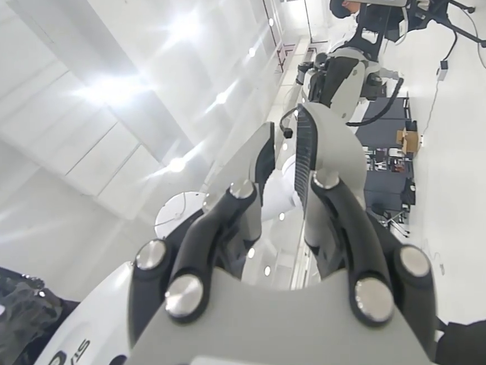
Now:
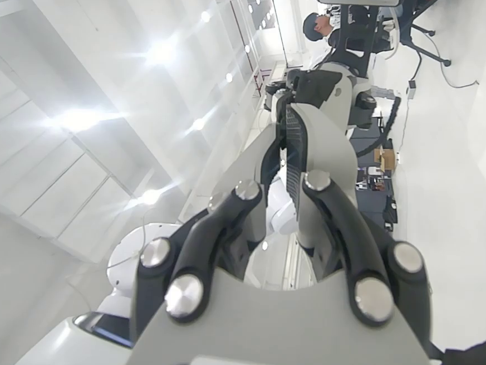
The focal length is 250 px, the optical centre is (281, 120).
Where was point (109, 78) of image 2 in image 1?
[138, 51]
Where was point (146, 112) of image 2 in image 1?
[172, 85]
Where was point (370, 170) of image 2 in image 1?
[391, 151]
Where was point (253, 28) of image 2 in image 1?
[278, 0]
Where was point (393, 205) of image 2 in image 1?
[412, 188]
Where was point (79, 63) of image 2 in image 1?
[111, 35]
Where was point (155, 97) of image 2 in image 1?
[180, 70]
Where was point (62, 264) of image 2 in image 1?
[102, 218]
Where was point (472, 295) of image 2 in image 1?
[483, 278]
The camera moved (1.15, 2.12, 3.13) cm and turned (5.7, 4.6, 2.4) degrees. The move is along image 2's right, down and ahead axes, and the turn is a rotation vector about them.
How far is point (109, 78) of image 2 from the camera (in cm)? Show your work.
Match in image 1: (138, 51)
Lens distortion: small
Corrected for the turn = (138, 51) rotated by (-5.7, -4.6, -2.4) degrees = (111, 81)
Disparity in y = 81 − 78 = 3 px, too small to triangulate
Depth ≈ 335.5 cm
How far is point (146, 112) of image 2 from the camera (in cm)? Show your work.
Match in image 1: (172, 85)
Lens distortion: small
Corrected for the turn = (172, 85) rotated by (-5.7, -4.6, -2.4) degrees = (147, 114)
Disparity in y = 114 − 112 = 2 px, too small to triangulate
Depth ≈ 381.4 cm
